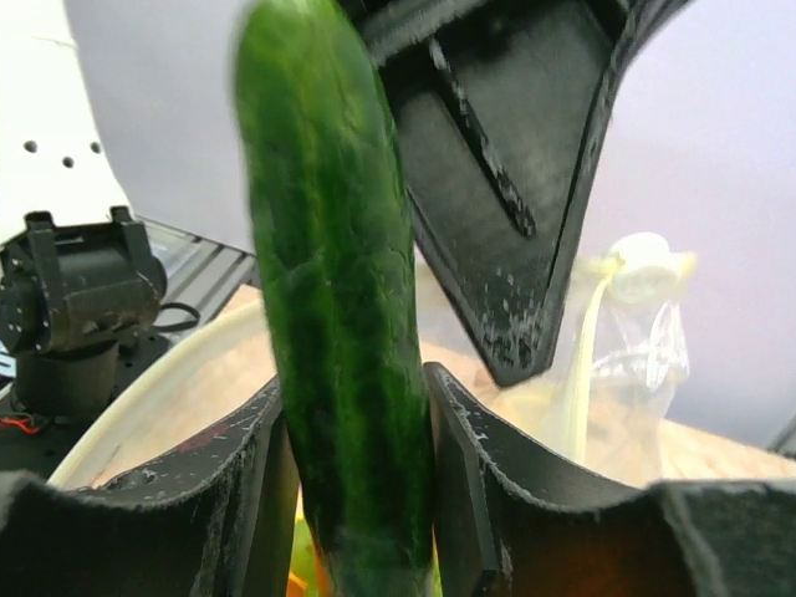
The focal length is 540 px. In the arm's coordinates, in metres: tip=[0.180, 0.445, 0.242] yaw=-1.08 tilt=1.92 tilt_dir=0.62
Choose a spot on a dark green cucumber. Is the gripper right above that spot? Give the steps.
Dark green cucumber: at (326, 179)
Going straight down, the gripper lands at: (365, 376)
Gap right in the image: about -0.026 m
Gap up in the image: about -0.040 m, after correcting for the viewing angle (in raw pixels, the point is above the landing spot)
Image right, in the arm's axes = (cos(yaw), sin(yaw)) = (cos(-1.08), sin(-1.08)) = (0.471, -0.882)
Image up, in the arm's axes = (-sin(yaw), cos(yaw)) = (0.882, 0.471)
Move = gap right * image right + gap up * image up = -0.026 * (0.471, -0.882) + (-0.040) * (0.882, 0.471) = (-0.048, 0.004) m
Target = tip + move = (0.180, 0.445) + (-0.048, 0.004) = (0.132, 0.449) m
Distance to move = sqrt((-0.048)^2 + 0.004^2) = 0.048 m
Lined up (within 0.02 m)? 0.048 >= 0.02, so no
